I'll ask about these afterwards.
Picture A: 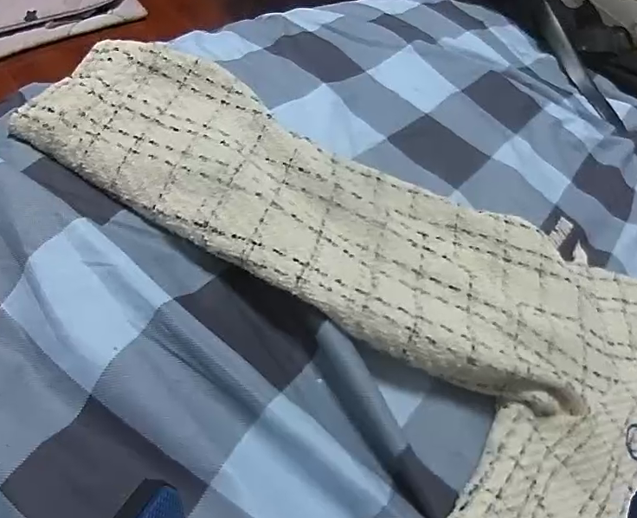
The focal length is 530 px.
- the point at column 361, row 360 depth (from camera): 29.6 cm
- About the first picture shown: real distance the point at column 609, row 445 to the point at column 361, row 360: 18.9 cm
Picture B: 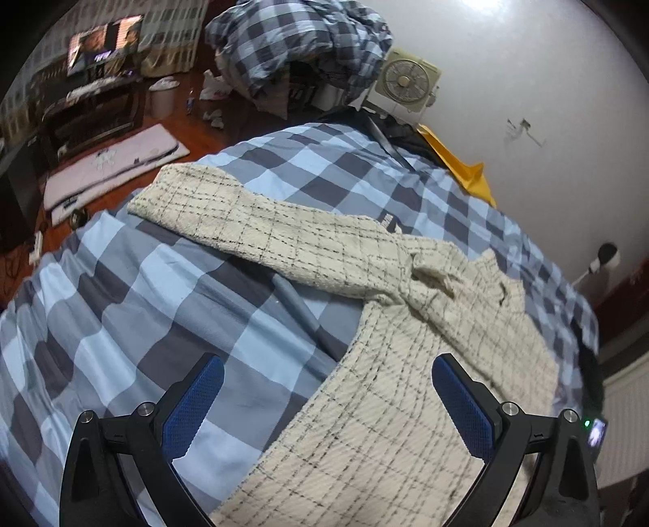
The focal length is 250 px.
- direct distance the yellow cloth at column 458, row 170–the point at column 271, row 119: 138.0 cm
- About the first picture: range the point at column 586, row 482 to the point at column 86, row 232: 34.6 cm
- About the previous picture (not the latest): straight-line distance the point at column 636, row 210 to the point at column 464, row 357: 37.1 cm
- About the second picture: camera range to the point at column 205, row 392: 8.7 cm
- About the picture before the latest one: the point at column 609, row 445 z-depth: 31.0 cm
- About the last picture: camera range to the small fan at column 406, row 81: 119.4 cm
